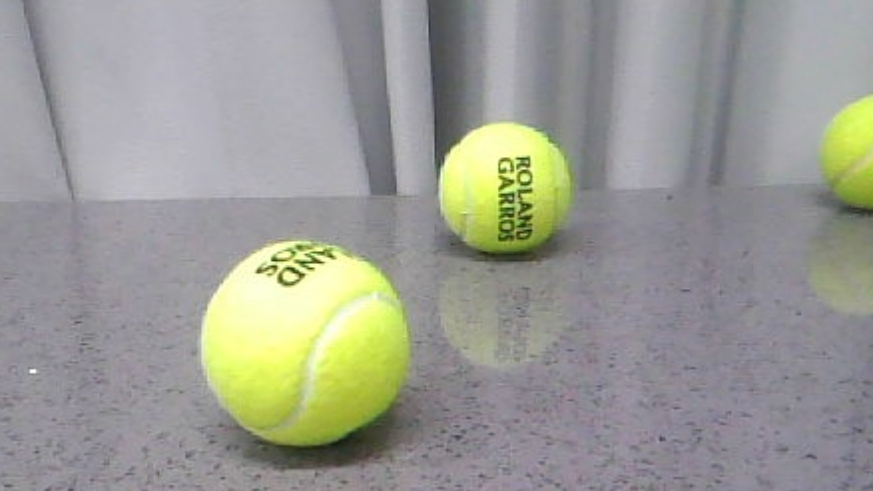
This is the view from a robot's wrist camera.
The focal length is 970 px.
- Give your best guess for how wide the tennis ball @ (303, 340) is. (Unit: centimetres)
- Around 6.7 centimetres, I'd say.
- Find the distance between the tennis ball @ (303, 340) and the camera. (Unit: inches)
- Looks like 11.6 inches.
